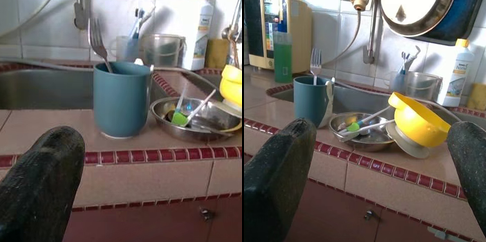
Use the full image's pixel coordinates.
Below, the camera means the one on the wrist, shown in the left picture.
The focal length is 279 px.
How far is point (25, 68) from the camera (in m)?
0.725
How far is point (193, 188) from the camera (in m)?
0.393
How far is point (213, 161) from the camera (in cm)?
38.0
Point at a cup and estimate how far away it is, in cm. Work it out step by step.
Location: (122, 98)
Opposite edges: (93, 98), (149, 100)
Apparent size = sqrt((149 - 93)^2 + (100 - 98)^2) = 56 px
Real size: about 7.5 cm
Distance = focal length * real size / apparent size = 279 * 7.5 / 56 = 37.4 cm
